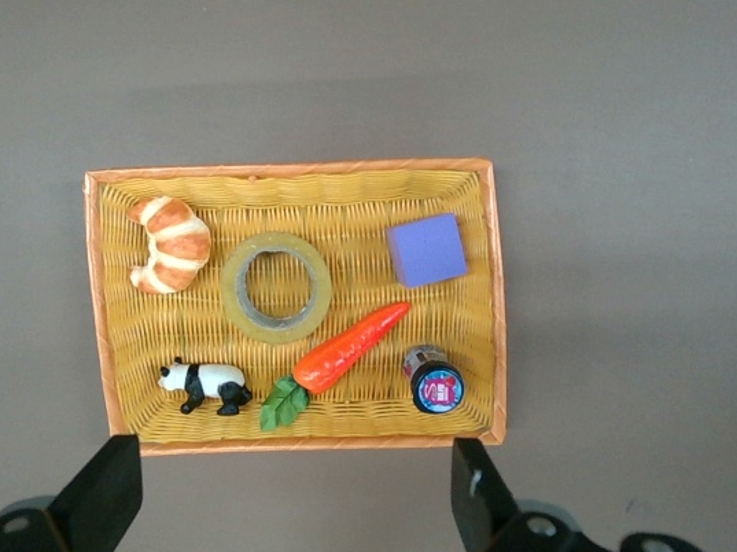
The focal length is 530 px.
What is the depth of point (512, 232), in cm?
57.9
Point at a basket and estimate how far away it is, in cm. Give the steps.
Pixel: (342, 206)
Opposite edges: (94, 313), (503, 300)
Size in pixels = sqrt((503 - 94)^2 + (313 - 300)^2) = 409 px
Physical size ≈ 39.8 cm
Distance = focal length * physical size / size in pixels = 530 * 39.8 / 409 = 51.6 cm
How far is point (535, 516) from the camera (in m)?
0.108
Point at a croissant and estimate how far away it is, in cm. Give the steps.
Pixel: (180, 240)
Opposite edges: (168, 196), (172, 291)
Size in pixels = sqrt((172 - 168)^2 + (291 - 196)^2) = 95 px
Physical size ≈ 9.5 cm
Distance = focal length * physical size / size in pixels = 530 * 9.5 / 95 = 53.0 cm
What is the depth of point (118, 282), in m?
0.543
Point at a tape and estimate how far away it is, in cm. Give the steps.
Pixel: (272, 330)
Opposite edges: (276, 232), (276, 343)
Size in pixels = 343 - 232 = 111 px
Physical size ≈ 11.1 cm
Distance = focal length * physical size / size in pixels = 530 * 11.1 / 111 = 53.0 cm
